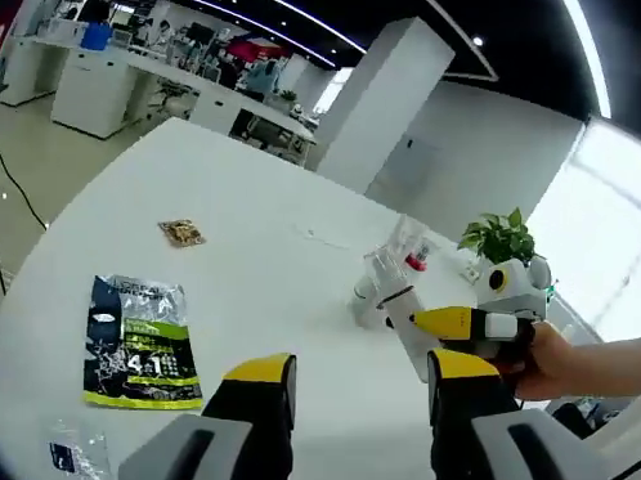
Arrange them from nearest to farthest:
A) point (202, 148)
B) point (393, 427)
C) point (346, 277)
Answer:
point (393, 427) < point (346, 277) < point (202, 148)

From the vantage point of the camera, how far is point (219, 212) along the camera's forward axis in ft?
1.659

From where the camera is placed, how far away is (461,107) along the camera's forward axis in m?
2.416

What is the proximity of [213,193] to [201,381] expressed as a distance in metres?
0.441

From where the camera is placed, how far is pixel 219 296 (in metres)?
0.328

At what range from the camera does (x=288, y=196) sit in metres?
0.602

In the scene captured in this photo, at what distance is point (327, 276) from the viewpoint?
0.387 meters

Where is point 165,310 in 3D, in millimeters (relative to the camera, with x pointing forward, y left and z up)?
(288, 193, -87)

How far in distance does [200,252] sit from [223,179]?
1.011 ft

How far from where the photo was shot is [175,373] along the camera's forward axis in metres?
0.222

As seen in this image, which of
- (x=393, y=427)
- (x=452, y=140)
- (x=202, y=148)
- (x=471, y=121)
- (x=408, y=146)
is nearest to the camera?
(x=393, y=427)

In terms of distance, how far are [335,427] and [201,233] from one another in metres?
0.367

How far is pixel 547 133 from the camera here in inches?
63.75

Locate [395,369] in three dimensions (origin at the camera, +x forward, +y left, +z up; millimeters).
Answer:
(260, -77, -141)

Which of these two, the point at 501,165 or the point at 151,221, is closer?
the point at 151,221

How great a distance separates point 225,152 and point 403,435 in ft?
2.988

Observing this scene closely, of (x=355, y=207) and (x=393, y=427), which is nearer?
(x=393, y=427)

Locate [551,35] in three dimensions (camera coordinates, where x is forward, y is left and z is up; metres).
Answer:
(1.156, -1.901, 1.780)

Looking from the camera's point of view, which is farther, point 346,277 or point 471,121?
point 471,121

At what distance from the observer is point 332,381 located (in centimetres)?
24.6

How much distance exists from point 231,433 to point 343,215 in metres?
0.513

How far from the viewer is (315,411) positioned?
8.53 inches

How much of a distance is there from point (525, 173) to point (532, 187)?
0.493ft
